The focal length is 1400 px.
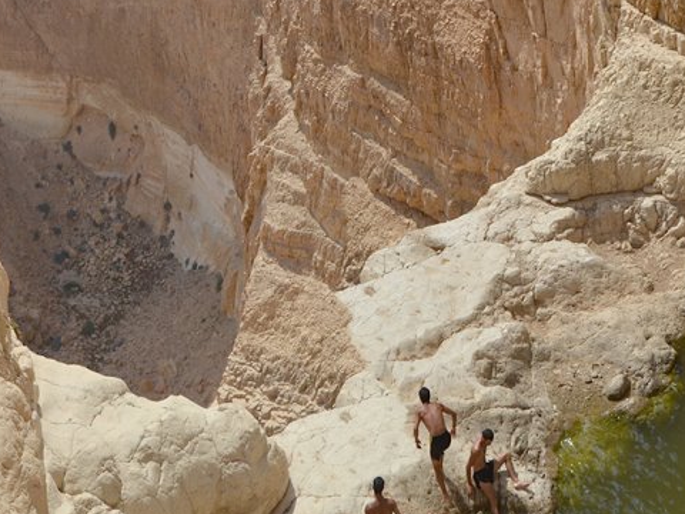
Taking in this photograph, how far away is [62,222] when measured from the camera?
126 ft

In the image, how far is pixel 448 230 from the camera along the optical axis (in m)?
18.6

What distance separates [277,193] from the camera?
28.8 meters

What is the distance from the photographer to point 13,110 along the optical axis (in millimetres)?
44159

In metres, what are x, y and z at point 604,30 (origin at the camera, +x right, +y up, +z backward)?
(3.52, 3.08, -19.77)

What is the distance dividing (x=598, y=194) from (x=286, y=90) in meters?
13.4

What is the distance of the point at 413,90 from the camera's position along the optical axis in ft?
84.0

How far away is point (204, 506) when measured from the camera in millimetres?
12971

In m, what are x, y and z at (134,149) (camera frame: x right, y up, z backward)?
(-5.96, 3.09, -39.87)

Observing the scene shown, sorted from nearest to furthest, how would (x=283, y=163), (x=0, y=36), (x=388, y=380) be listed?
(x=388, y=380) < (x=283, y=163) < (x=0, y=36)

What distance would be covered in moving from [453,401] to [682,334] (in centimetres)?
280

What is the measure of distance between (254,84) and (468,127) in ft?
29.9

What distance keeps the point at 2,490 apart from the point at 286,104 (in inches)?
812

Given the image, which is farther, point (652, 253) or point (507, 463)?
point (652, 253)

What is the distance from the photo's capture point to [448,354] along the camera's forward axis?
1589 centimetres

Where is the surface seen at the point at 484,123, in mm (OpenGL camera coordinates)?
(2315, 2212, -23838)

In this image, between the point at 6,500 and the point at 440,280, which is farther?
the point at 440,280

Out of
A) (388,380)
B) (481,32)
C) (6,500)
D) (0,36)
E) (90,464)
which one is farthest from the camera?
(0,36)

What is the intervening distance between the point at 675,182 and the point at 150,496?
8.11m

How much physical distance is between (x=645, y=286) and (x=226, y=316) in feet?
49.9

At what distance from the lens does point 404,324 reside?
16822mm

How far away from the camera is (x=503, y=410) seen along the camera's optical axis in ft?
48.9

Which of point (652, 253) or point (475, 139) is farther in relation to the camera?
point (475, 139)
